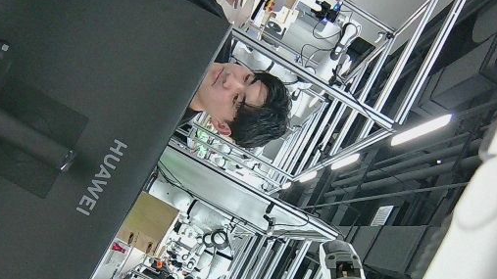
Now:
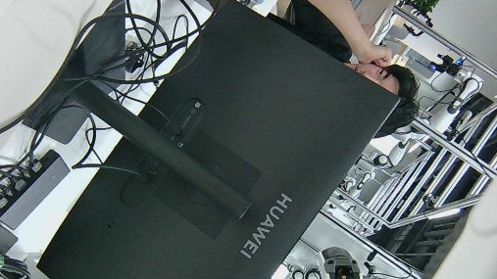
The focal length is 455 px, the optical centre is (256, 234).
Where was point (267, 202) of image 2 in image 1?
[98, 150]
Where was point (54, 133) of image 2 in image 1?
out of view
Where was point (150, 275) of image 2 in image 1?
out of view
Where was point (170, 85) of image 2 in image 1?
out of view
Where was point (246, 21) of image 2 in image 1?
out of view
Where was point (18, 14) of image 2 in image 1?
out of view
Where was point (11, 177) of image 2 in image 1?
out of view
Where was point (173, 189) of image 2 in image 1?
out of view
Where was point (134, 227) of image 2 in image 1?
out of view
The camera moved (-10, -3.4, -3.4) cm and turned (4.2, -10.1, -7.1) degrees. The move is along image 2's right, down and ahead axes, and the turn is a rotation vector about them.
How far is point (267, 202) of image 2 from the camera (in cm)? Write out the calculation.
Match in image 1: (98, 150)
Lens distortion: small
Corrected for the turn = (98, 150) rotated by (-4.2, 10.1, 7.1) degrees = (193, 174)
Shift in x = 193 − 267 = -74 px
Pixels from centre = 193 − 256 = -63 px
Depth = (focal length × move right − pixels from centre × move ahead) ÷ shift = (455 × (-10) − (-63) × (-3.4)) ÷ (-74) = (-4550 − 214.2) ÷ (-74) = -4764.2 ÷ (-74) = 64.4 cm
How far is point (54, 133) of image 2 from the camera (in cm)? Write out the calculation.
Match in image 1: out of view, so can't triangulate
Depth by eye ≈ 70.8 cm
